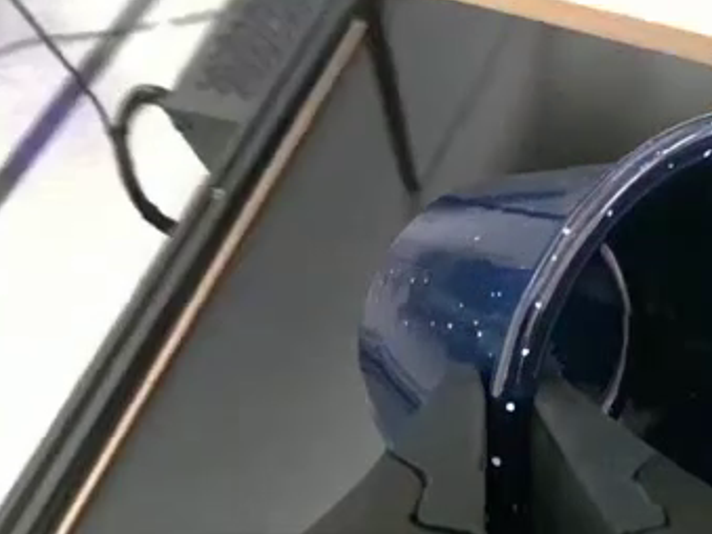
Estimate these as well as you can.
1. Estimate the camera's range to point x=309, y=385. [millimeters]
Point x=309, y=385 sits 334 millimeters from the camera.
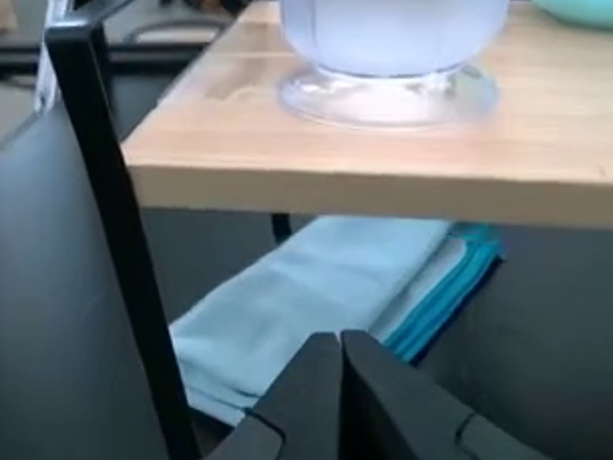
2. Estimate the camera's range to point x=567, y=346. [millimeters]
Point x=567, y=346 sits 336 millimeters from the camera.
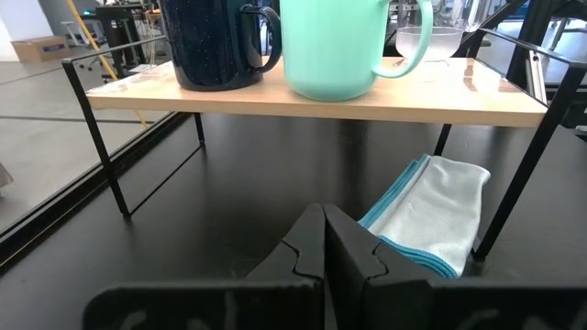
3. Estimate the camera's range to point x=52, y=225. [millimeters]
Point x=52, y=225 sits 348 millimeters from the camera.
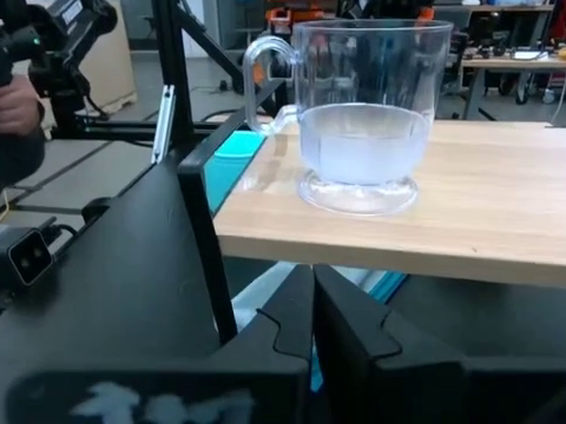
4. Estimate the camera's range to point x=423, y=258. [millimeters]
Point x=423, y=258 sits 167 millimeters from the camera.
